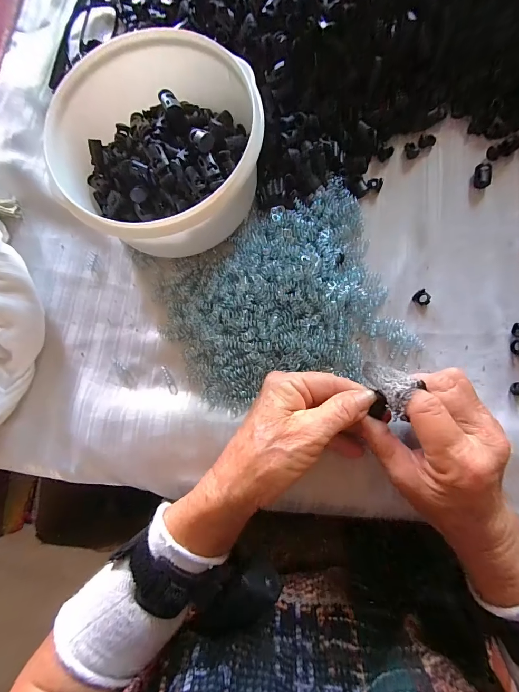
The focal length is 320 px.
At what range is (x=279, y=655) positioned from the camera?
0.714 feet

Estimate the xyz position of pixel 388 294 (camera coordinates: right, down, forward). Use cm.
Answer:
(11.4, -4.6, 28.8)

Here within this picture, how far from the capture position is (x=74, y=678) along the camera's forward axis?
197 millimetres

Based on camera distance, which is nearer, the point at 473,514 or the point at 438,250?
the point at 473,514

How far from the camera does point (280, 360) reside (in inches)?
10.61

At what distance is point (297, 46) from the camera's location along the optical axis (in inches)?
10.39

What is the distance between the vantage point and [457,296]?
285mm

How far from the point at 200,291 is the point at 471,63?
1.042 feet

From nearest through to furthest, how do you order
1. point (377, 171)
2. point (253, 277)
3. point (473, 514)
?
point (473, 514), point (253, 277), point (377, 171)

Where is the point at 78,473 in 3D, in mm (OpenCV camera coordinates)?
(-157, 111, 282)

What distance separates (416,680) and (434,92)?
45.2 centimetres

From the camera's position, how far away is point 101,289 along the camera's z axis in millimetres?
304

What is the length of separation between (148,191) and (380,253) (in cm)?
20.4

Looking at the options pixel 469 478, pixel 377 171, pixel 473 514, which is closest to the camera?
pixel 469 478

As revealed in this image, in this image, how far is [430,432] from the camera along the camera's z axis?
19.4 cm

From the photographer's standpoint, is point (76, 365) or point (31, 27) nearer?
point (76, 365)

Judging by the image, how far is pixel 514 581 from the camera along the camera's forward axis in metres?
0.200

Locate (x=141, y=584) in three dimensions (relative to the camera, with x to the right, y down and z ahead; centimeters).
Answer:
(-7.4, 15.0, 20.4)

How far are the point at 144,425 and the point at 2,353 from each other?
14.3 cm

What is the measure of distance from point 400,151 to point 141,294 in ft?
0.916

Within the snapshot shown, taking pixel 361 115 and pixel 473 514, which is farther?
pixel 361 115

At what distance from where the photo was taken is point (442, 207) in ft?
0.982
